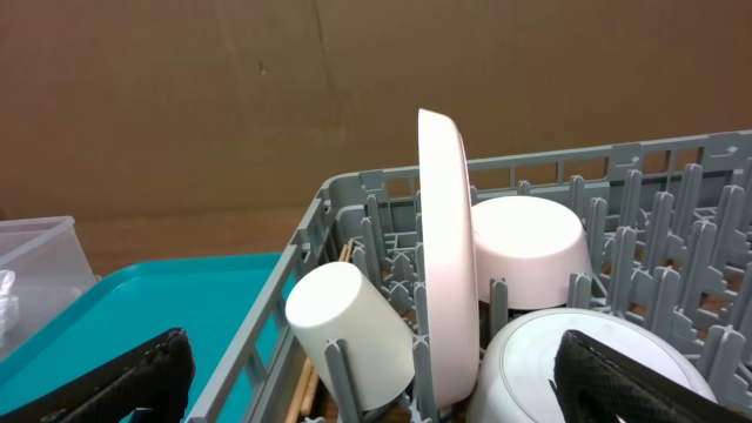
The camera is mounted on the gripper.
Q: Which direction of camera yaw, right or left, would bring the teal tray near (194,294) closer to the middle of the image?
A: Left.
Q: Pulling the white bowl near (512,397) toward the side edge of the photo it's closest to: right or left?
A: Right.
